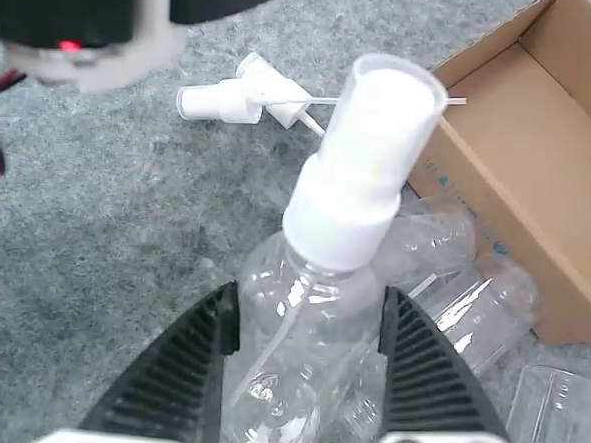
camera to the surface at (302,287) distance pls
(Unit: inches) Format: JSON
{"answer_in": 4.7}
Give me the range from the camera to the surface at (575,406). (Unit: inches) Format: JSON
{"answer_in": 9.5}
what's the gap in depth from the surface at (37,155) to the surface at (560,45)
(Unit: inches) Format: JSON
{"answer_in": 2.5}
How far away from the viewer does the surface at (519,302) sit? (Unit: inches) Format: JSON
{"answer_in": 9.3}
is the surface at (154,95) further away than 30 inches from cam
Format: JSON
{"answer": false}
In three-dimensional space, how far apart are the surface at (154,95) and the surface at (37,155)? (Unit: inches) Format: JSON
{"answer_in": 2.7}
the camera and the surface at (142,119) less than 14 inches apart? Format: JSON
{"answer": true}
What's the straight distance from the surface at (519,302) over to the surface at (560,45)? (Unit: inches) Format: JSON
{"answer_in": 7.0}
